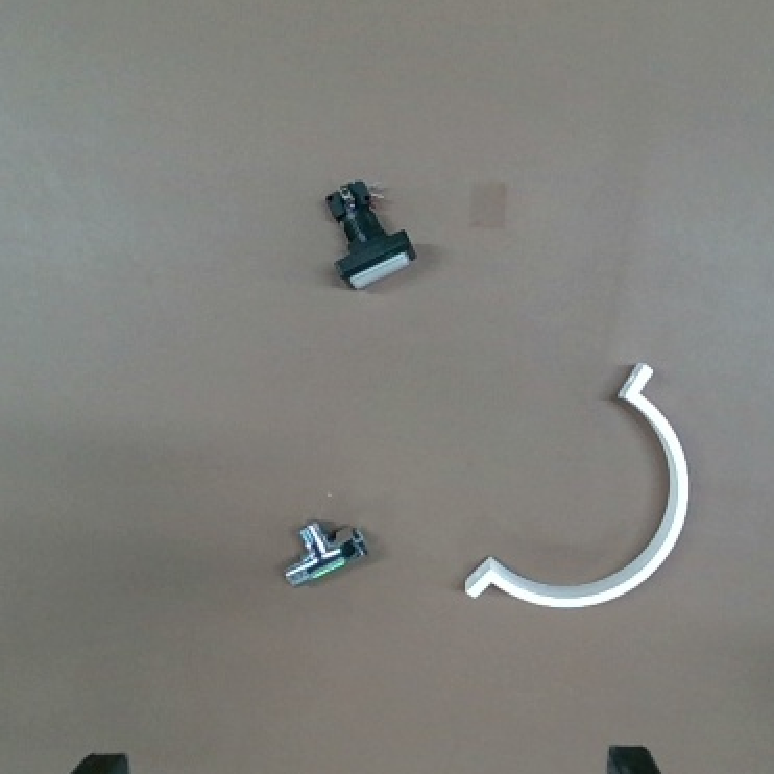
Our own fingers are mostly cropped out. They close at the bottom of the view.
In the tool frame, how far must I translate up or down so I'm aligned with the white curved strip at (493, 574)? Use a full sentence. The up/down offset of the white curved strip at (493, 574) from the tool axis, in the gripper's own frame, is 47mm down.
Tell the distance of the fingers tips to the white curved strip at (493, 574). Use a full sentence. The separation between the fingertips and the white curved strip at (493, 574) measures 393mm.
